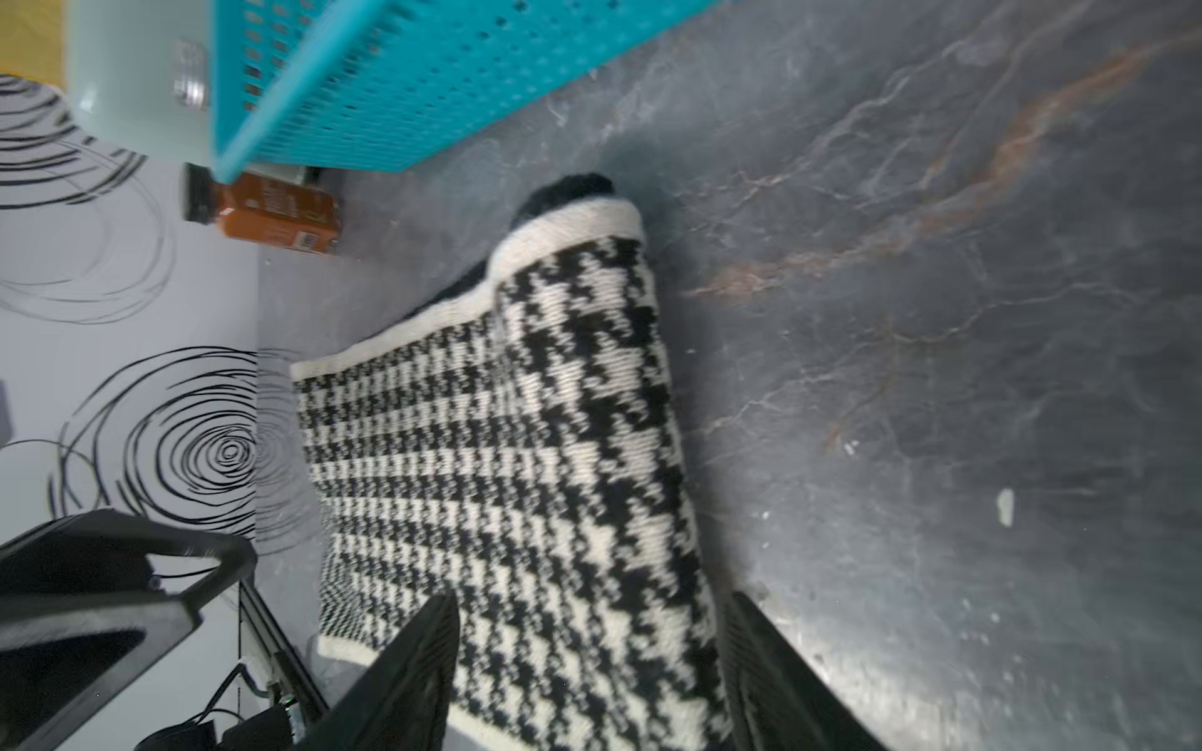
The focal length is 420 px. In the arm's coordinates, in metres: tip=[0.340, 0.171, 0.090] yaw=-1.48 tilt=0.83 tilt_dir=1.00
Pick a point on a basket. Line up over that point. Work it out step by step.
Basket: at (357, 84)
Spot straight below the gripper: (737, 521)
Gap right in the image ≈ -0.129 m
Gap up in the image ≈ 0.164 m
Image right, in the arm's axes = (cos(yaw), sin(yaw)) = (cos(-1.48), sin(-1.48)) = (0.091, -0.996)
Image up, in the arm's axes = (-sin(yaw), cos(yaw)) = (0.996, 0.091)
Move = gap right * image right + gap up * image up = -0.129 * (0.091, -0.996) + 0.164 * (0.996, 0.091) = (0.152, 0.143) m
New position = tip + move = (0.340, 0.171) + (0.152, 0.143) = (0.492, 0.314) m
Length of the move = sqrt(0.152^2 + 0.143^2) = 0.209 m
Lined up already (within 0.02 m)? 0.209 >= 0.02, so no
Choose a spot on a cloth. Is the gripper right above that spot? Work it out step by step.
Cloth: at (490, 429)
Spot straight below the gripper: (737, 521)
Gap right in the image ≈ -0.121 m
Gap up in the image ≈ 0.025 m
Image right, in the arm's axes = (cos(yaw), sin(yaw)) = (cos(-1.48), sin(-1.48)) = (0.091, -0.996)
Image up, in the arm's axes = (-sin(yaw), cos(yaw)) = (0.996, 0.091)
Move = gap right * image right + gap up * image up = -0.121 * (0.091, -0.996) + 0.025 * (0.996, 0.091) = (0.014, 0.123) m
New position = tip + move = (0.340, 0.171) + (0.014, 0.123) = (0.354, 0.294) m
Length of the move = sqrt(0.014^2 + 0.123^2) = 0.124 m
Lined up (within 0.02 m)? 0.124 >= 0.02, so no
